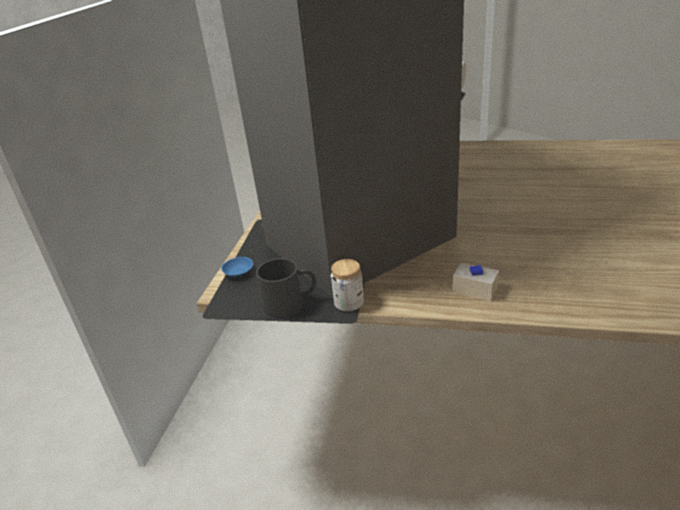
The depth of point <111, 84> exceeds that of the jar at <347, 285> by 0.31 m.
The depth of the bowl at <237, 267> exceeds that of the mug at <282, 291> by 0.21 m.
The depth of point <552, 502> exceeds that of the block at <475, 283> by 0.30 m.
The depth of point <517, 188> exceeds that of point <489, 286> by 0.44 m.
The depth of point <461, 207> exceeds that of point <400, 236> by 0.25 m.
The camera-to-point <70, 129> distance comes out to 1.30 m.
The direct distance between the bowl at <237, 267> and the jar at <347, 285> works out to 0.35 m.
